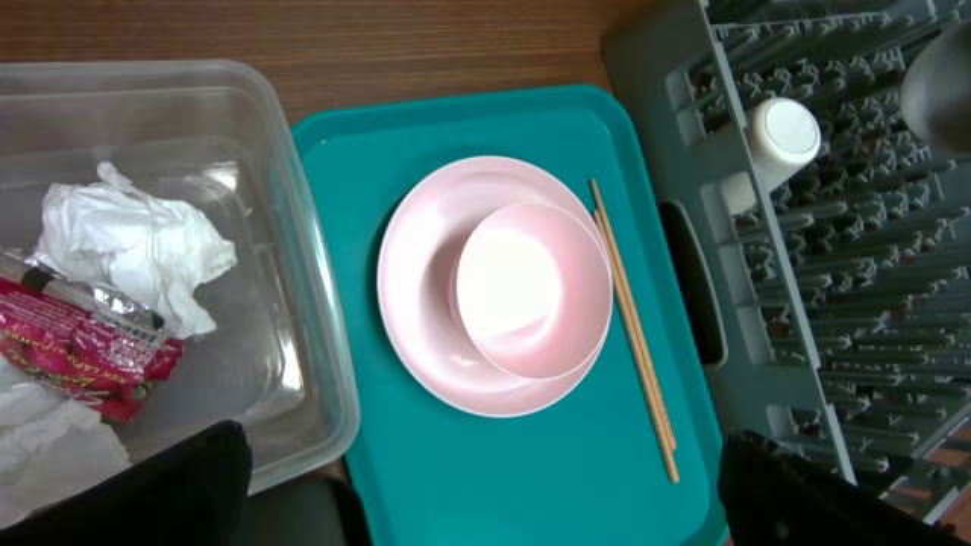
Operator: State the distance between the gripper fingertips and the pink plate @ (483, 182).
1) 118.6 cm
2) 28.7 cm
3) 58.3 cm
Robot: 2)
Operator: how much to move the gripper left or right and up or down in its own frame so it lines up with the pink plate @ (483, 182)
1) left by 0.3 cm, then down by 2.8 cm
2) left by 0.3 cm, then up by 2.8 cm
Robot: 1)
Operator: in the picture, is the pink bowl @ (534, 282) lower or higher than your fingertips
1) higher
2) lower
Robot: 1)
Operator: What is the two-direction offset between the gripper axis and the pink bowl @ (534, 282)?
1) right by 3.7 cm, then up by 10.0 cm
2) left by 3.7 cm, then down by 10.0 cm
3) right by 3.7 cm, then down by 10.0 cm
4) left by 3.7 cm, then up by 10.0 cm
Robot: 3)
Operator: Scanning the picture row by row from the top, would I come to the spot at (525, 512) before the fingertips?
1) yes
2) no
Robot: 2)
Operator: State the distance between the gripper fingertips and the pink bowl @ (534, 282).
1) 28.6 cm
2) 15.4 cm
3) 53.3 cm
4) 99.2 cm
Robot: 1)
